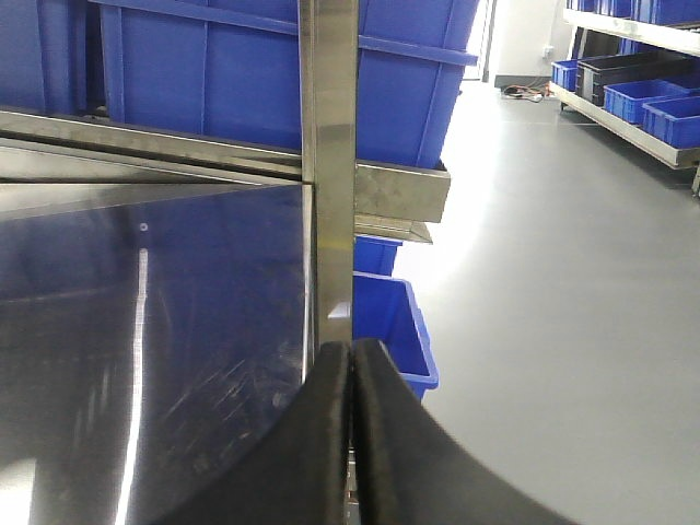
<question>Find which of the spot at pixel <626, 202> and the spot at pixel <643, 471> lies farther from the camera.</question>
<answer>The spot at pixel <626, 202>.</answer>
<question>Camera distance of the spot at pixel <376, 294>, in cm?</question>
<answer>130 cm.</answer>
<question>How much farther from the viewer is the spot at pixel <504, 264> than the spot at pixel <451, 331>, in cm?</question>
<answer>42 cm.</answer>
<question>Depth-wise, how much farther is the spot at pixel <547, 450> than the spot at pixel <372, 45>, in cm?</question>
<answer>68 cm.</answer>
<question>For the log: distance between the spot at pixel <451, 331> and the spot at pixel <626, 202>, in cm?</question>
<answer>153 cm.</answer>
